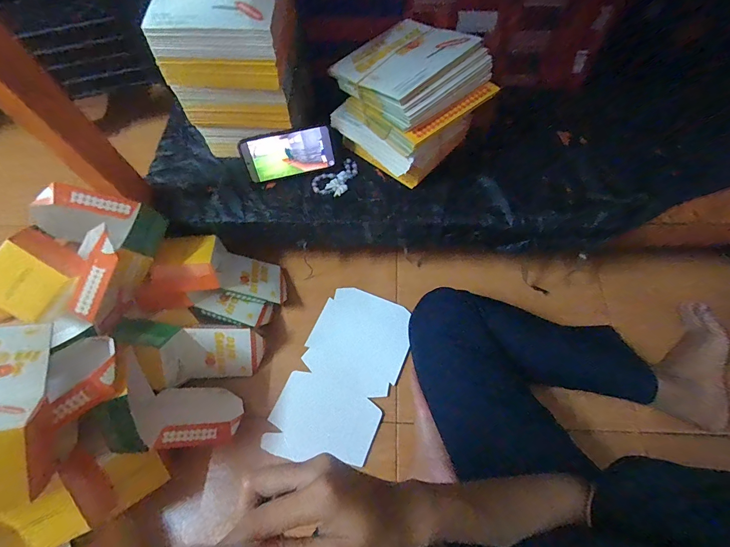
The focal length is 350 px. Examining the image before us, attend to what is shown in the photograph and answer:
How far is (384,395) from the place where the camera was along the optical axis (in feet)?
2.024

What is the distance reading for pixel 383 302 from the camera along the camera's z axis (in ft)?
2.250

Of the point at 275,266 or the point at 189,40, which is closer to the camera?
the point at 189,40

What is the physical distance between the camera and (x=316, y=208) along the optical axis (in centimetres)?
61.0

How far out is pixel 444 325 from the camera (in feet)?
1.980

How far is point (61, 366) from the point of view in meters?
0.503

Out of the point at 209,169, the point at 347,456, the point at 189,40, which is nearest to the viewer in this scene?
the point at 189,40

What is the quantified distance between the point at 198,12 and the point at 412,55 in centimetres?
29.9

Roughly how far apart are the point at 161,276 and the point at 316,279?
10.78 inches

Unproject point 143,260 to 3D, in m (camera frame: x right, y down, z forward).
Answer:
(-0.337, -0.020, 0.539)

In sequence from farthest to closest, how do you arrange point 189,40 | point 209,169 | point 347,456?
point 209,169 → point 347,456 → point 189,40

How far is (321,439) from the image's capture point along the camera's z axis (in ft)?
1.953

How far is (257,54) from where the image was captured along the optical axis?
492mm

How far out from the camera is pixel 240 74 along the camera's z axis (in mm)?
523

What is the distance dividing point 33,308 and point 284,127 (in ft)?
1.483

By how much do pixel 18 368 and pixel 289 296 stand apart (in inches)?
15.52

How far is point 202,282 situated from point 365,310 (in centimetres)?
29.3

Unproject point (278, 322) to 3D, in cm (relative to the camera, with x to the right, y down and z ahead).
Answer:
(-16.8, 9.4, 68.8)

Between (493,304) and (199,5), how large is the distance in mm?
623

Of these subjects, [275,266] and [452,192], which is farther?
[275,266]

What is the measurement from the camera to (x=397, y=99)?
482mm

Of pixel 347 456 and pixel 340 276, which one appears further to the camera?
pixel 340 276

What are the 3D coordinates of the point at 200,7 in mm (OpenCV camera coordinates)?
(-221, -357, 475)
